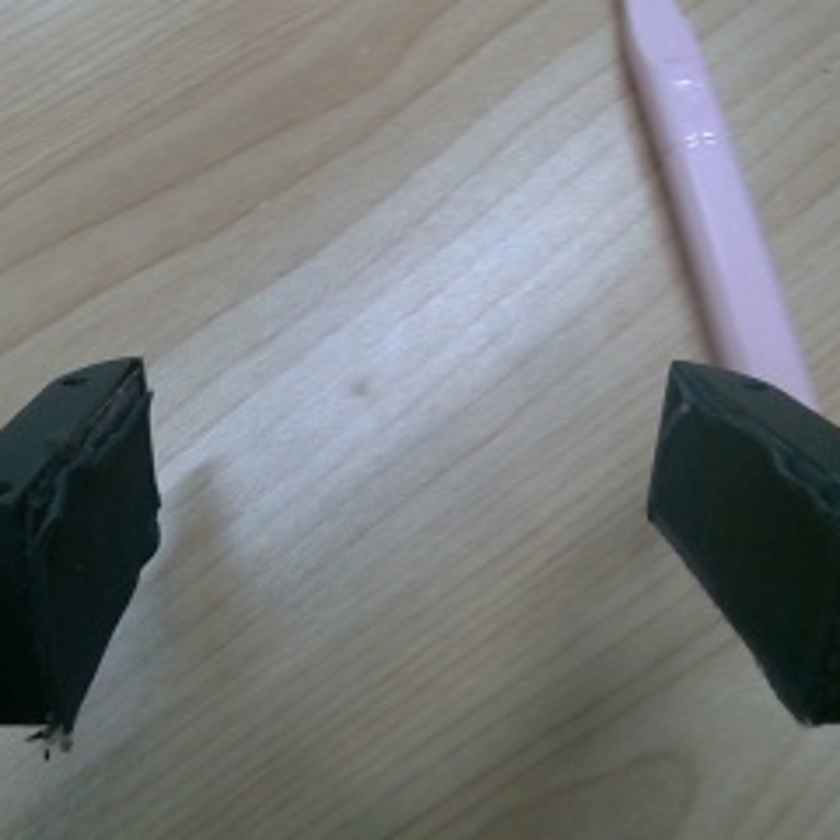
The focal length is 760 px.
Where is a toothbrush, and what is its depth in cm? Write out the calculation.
Position in the image: (715, 201)
Endpoints: (677, 218), (750, 193)
Span in pixels = sqrt((750 - 677)**2 + (218 - 193)**2) = 77 px
True span ~ 1.5 cm
Depth = focal length * true span / span in pixels = 760 * 1.5 / 77 = 14.8 cm
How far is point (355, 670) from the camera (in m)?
0.118
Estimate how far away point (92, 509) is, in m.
0.081
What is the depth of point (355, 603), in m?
0.121
